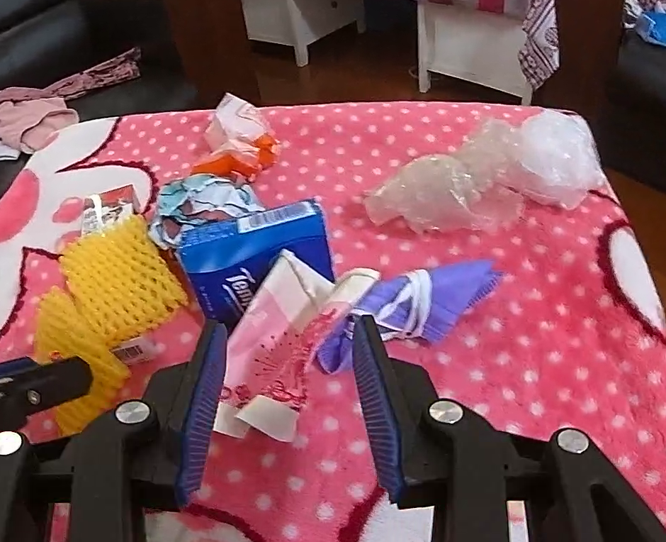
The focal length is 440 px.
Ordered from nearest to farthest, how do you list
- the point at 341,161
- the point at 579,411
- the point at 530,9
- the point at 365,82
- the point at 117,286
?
1. the point at 579,411
2. the point at 117,286
3. the point at 341,161
4. the point at 530,9
5. the point at 365,82

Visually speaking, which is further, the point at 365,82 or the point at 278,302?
the point at 365,82

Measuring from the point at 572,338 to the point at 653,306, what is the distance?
5.7 centimetres

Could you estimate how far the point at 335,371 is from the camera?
214mm

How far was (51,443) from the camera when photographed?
0.07m

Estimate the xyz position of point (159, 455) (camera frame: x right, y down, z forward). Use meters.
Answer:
(-0.030, 0.034, 0.069)

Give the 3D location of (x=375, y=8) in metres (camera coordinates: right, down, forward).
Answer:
(0.218, -1.155, 1.696)

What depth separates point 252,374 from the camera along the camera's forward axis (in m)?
0.18

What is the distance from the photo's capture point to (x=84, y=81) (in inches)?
29.82

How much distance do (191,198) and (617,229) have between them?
270 millimetres

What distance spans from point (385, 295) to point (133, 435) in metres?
0.14

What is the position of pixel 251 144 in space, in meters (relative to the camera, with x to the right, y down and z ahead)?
(-0.057, -0.088, 0.293)

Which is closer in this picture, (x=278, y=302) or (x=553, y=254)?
(x=278, y=302)

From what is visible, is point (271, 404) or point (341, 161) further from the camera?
point (341, 161)

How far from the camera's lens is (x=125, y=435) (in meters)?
0.07

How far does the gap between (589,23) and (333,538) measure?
43.25 inches

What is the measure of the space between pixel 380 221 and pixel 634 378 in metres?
0.18

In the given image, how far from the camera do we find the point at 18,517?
0.158 feet

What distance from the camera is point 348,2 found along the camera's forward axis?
1.60 meters

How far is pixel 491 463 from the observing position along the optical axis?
6.9cm

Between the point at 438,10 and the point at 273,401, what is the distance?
128.7 cm

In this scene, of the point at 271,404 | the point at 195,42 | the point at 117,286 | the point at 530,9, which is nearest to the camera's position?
the point at 271,404

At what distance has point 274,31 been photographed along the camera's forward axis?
5.006ft
